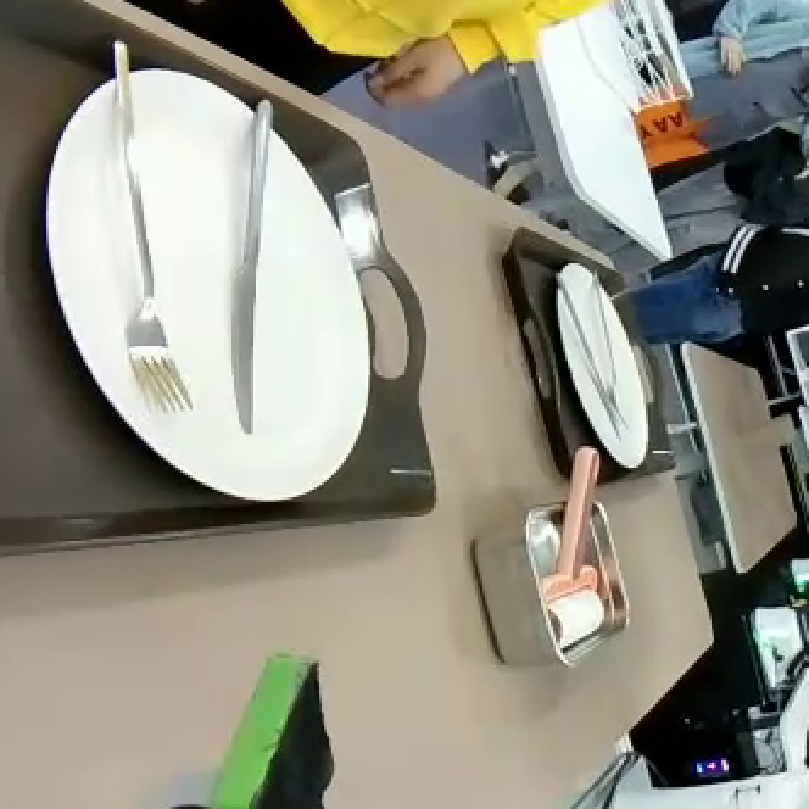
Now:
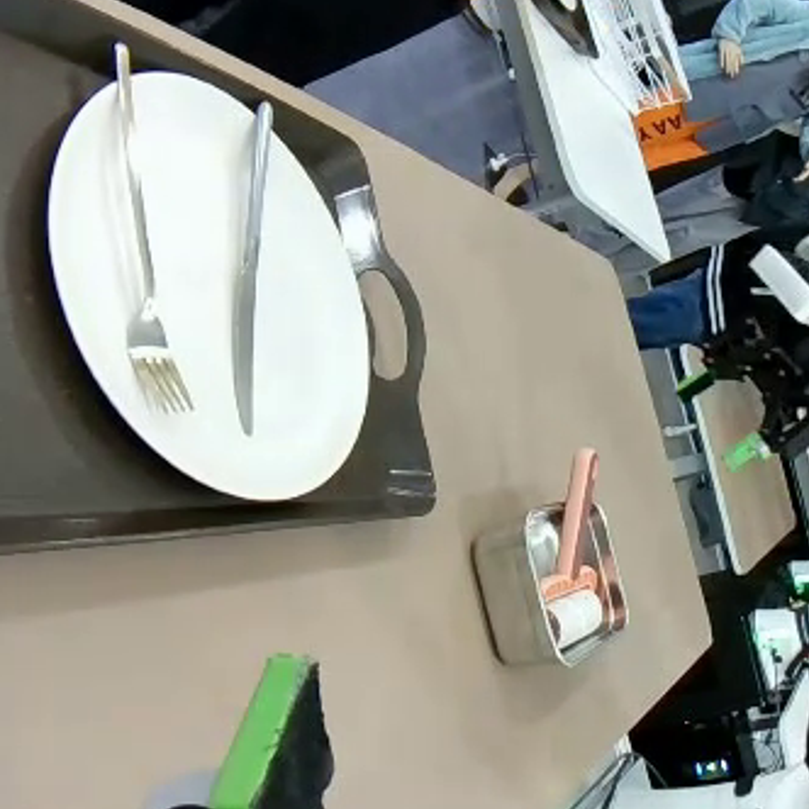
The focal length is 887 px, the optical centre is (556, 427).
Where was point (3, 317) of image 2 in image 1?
[2, 317]
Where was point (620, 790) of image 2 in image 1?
[620, 789]
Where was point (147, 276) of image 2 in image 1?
[146, 275]
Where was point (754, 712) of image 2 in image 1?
[755, 711]
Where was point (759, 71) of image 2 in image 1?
[760, 69]
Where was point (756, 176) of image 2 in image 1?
[757, 174]
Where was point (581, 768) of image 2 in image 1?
[581, 768]
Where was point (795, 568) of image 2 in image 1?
[796, 567]
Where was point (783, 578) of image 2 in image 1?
[784, 577]
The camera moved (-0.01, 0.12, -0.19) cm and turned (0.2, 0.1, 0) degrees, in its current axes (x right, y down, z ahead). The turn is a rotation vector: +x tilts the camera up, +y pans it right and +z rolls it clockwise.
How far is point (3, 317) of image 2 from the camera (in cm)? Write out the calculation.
In image 1: (2, 317)
Lens distortion: too large to triangulate
Depth by eye: about 33.9 cm
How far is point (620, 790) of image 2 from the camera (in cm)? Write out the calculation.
In image 1: (620, 789)
Lens distortion: too large to triangulate
Depth by eye: about 114.0 cm
